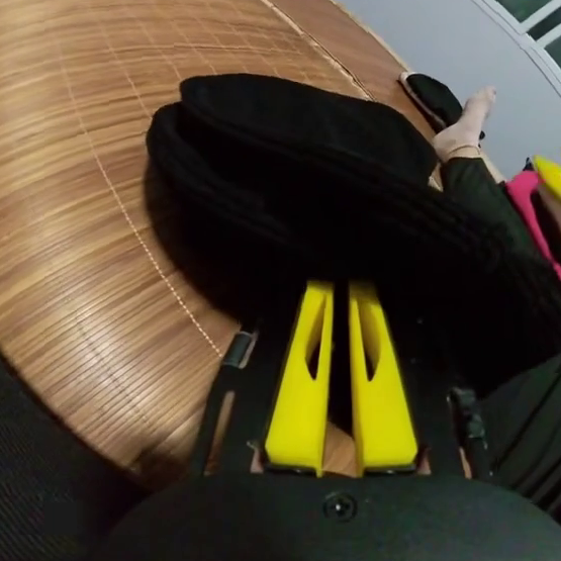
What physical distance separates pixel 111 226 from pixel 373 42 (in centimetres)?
146.8

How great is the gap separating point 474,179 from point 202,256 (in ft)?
2.392

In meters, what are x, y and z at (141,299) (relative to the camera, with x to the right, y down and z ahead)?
(-0.124, 0.016, 0.241)

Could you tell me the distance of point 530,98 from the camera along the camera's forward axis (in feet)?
4.431

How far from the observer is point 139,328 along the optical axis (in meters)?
0.232

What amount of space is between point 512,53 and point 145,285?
2.769 metres

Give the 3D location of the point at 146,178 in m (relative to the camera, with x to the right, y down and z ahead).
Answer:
(-0.148, -0.107, 0.284)

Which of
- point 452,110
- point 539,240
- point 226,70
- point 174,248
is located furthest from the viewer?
point 452,110

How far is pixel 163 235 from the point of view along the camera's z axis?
0.272 m

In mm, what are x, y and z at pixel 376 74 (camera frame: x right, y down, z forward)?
(297, -721, 796)

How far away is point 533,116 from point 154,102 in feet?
8.435

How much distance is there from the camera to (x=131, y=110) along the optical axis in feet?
0.997

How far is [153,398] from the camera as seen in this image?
0.214 meters

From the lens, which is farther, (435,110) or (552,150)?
(552,150)

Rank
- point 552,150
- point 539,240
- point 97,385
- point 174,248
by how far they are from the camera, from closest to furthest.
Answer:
point 97,385, point 174,248, point 539,240, point 552,150

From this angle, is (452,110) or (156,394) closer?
(156,394)

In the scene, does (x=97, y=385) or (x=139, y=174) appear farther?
(x=139, y=174)

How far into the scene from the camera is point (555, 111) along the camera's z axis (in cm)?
125.6

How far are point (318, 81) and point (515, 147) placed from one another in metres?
2.140

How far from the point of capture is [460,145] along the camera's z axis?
686mm

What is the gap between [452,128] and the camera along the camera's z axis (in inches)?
28.57

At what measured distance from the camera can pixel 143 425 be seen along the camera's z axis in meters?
0.202

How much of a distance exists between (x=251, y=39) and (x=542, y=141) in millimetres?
2352
